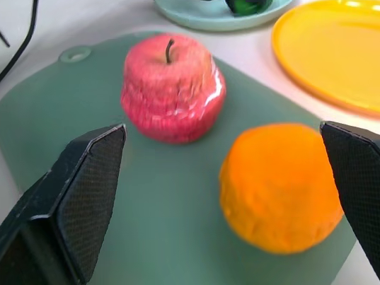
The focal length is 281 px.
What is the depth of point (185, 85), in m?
0.178
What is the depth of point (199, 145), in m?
0.215
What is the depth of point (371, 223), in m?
0.072
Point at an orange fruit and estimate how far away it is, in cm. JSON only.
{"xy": [281, 186], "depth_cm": 12.6}
